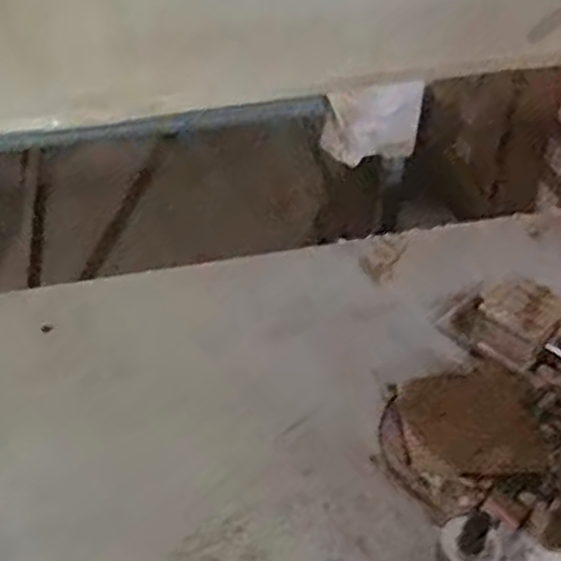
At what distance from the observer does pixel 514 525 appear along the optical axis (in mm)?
807

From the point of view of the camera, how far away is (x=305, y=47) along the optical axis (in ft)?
4.10

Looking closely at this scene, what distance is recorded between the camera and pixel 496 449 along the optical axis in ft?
2.83

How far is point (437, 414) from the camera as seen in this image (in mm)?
880

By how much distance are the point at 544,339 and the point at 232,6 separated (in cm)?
70.0

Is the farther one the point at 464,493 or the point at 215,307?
the point at 215,307

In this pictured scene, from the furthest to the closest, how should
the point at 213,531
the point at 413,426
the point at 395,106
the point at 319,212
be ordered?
the point at 319,212
the point at 395,106
the point at 413,426
the point at 213,531

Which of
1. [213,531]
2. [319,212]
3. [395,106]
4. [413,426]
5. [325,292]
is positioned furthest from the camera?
[319,212]

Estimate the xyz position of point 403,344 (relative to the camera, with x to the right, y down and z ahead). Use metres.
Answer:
(0.167, 0.090, 1.042)

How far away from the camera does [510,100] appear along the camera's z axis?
6.854 feet

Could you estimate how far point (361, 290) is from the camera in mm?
1099

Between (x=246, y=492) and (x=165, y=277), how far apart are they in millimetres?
432

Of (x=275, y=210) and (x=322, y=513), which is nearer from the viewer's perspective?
(x=322, y=513)

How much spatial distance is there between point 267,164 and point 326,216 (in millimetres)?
190

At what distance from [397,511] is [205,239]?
4.580ft

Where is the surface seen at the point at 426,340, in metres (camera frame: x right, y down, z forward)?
(0.193, 0.083, 1.019)

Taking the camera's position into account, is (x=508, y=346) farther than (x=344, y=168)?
No

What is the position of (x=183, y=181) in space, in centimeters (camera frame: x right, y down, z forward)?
(-26.7, -26.4, 206.6)

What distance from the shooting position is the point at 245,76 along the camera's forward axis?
1297 mm

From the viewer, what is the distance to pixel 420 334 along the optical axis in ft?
3.36

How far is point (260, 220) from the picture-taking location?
1.93 meters

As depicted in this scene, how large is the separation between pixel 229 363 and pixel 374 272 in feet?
0.84

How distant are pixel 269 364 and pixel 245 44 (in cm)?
52.2
